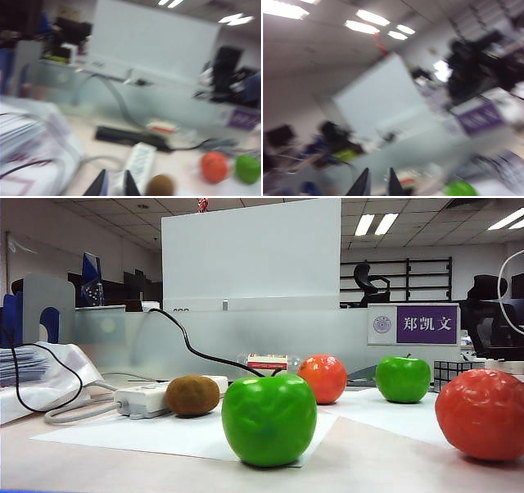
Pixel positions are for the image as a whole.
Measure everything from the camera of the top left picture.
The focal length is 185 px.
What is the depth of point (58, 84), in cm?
65.9
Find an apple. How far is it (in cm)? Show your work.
Location: (247, 169)
Edges: (247, 152), (247, 184)
Apparent size = 184 - 152 = 32 px
Physical size ≈ 9.2 cm
Depth = focal length × physical size / apparent size = 185 × 9.2 / 32 = 53.2 cm
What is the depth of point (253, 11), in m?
4.22
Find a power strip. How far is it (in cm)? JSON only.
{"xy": [140, 159], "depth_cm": 46.6}
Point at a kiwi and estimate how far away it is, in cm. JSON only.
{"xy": [160, 185], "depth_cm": 37.5}
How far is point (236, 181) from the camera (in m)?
0.54
